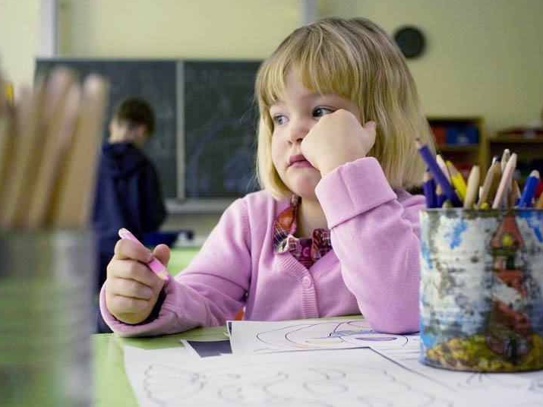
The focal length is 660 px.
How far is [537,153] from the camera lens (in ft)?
15.4

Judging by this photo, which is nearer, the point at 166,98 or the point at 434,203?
the point at 434,203

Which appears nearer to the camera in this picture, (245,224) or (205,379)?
(205,379)

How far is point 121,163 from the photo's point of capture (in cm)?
291

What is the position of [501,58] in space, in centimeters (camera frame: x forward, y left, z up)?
(471, -165, 104)

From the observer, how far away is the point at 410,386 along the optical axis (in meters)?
0.46

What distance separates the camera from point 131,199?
2892 mm

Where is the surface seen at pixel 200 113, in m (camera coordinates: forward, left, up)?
(4.35, 0.46, 0.59)

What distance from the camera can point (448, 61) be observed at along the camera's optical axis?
15.3 feet

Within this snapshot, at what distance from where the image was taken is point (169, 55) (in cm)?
439

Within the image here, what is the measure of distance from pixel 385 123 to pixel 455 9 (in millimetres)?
4032

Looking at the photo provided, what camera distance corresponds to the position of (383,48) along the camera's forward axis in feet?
3.47

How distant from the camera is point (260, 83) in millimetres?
1103

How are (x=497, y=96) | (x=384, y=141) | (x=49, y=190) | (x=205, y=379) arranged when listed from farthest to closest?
(x=497, y=96), (x=384, y=141), (x=205, y=379), (x=49, y=190)

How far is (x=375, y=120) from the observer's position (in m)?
1.03

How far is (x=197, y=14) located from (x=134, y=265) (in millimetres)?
3967

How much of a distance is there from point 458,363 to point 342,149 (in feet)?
1.14

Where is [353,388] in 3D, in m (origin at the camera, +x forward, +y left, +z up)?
(0.46, -0.06, -0.13)

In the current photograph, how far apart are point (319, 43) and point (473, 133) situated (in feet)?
12.2

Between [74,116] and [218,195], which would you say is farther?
[218,195]

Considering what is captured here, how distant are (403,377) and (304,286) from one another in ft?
1.69

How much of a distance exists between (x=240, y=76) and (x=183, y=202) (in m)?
0.91

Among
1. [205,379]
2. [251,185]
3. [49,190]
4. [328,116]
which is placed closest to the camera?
[49,190]
